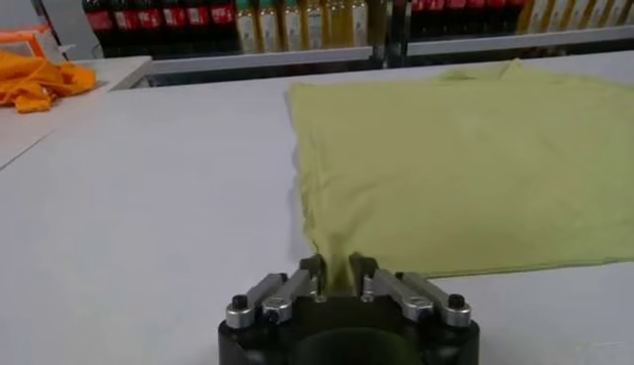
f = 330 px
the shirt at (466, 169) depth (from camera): 32.0 cm.
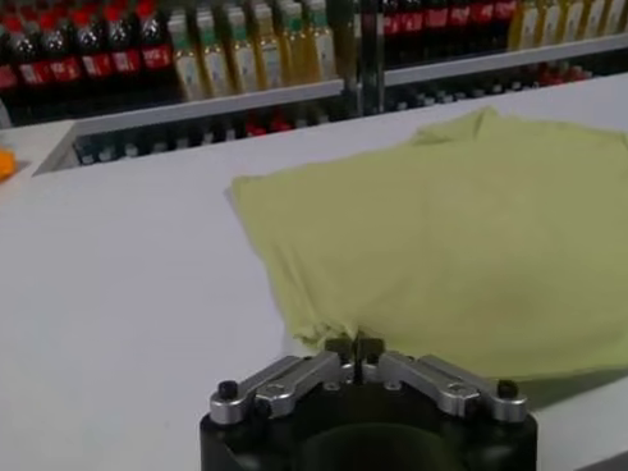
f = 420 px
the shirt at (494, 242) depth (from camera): 39.4 cm.
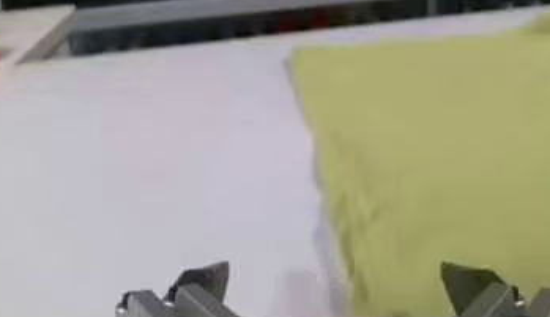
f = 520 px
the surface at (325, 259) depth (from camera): 29.2 cm.
